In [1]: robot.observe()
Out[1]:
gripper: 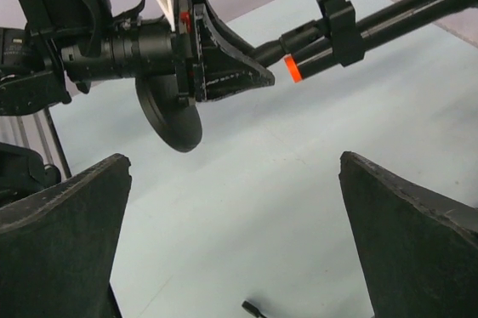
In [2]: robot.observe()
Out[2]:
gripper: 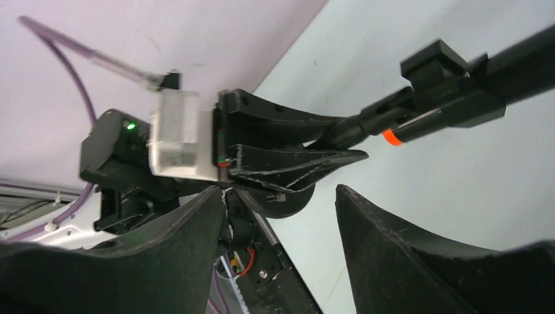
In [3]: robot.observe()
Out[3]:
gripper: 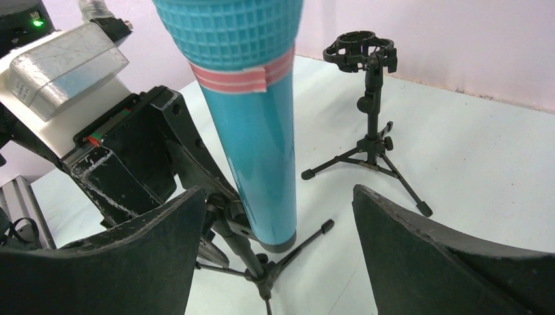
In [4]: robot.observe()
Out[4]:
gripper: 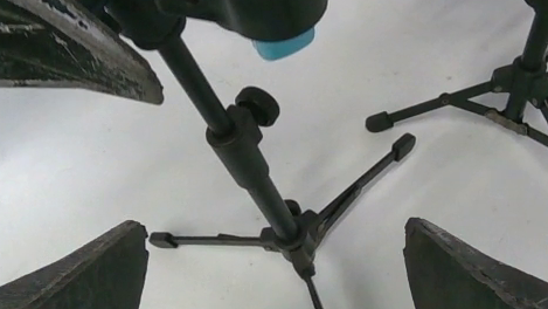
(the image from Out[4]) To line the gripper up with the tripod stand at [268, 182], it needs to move 3 millimeters to the left.
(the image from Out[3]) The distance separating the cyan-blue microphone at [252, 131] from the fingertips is 48 millimeters.
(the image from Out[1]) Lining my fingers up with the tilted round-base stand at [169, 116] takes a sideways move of 66 millimeters to the left.
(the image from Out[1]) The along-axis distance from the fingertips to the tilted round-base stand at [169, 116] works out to 156 millimeters.
